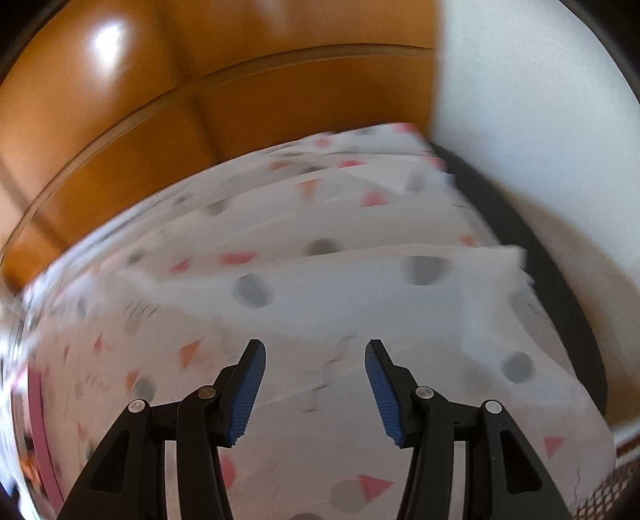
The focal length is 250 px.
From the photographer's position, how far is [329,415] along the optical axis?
0.531ft

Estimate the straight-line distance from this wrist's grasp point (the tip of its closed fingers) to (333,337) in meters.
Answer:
0.062

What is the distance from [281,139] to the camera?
1.060 ft

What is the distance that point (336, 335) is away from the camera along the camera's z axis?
0.189 metres

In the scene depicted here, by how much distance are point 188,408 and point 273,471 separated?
0.130 m

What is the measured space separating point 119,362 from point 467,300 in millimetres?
347

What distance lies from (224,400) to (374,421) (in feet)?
0.417

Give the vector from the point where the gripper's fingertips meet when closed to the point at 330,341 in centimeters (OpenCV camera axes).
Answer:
(1.1, 1.2, 5.9)

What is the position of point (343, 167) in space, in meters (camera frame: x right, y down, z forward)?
(0.033, -0.126, 0.257)

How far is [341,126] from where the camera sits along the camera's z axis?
33.0 cm

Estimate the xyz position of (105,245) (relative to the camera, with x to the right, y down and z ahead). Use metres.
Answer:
(-0.338, -0.055, 0.289)

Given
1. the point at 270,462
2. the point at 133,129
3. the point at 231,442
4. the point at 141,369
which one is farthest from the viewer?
the point at 133,129

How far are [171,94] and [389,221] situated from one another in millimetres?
322

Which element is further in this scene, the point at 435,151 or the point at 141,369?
the point at 435,151

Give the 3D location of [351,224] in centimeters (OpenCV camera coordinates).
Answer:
(3.7, -5.6, 24.9)

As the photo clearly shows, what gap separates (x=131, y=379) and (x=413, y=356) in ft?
0.910

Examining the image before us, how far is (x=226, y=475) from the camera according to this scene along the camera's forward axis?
0.463ft

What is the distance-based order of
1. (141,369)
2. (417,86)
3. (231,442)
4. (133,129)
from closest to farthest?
(231,442) → (141,369) → (133,129) → (417,86)

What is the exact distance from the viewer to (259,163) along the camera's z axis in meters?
0.320

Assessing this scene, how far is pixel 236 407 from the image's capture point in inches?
2.86

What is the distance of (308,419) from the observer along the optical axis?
0.532ft

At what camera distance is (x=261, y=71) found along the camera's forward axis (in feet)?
0.752

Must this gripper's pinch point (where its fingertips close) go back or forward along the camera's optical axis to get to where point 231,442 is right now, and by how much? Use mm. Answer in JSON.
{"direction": "back", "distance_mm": 67}

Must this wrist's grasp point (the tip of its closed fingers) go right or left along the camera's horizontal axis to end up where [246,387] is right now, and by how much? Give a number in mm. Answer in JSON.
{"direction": "left", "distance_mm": 28}

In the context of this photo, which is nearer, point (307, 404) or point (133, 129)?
point (307, 404)

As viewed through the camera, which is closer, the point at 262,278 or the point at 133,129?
the point at 262,278

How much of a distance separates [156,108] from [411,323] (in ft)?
1.272
